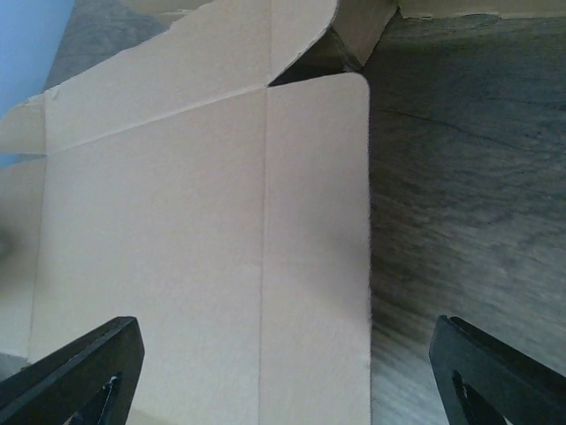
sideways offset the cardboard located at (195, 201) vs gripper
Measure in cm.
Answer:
left by 5.2 centimeters
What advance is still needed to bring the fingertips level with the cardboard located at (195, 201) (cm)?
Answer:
10.8 centimeters
